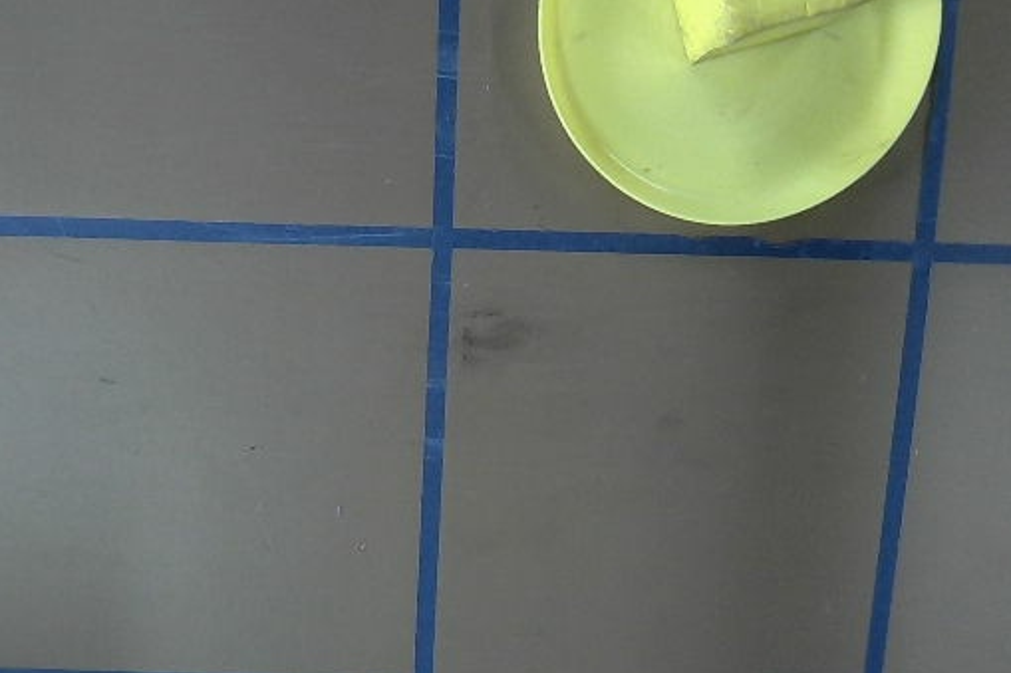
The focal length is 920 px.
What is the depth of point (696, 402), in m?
0.464
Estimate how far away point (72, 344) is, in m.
0.460
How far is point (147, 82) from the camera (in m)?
0.440
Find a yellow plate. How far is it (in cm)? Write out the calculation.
Position in the image: (747, 135)
Edges: (541, 55), (934, 55)
Span in pixels = 934 - 541 = 393 px
Actual span ≈ 18.1 cm
Distance from the camera = focal length · actual span / span in pixels = 920 · 18.1 / 393 = 42.4 cm
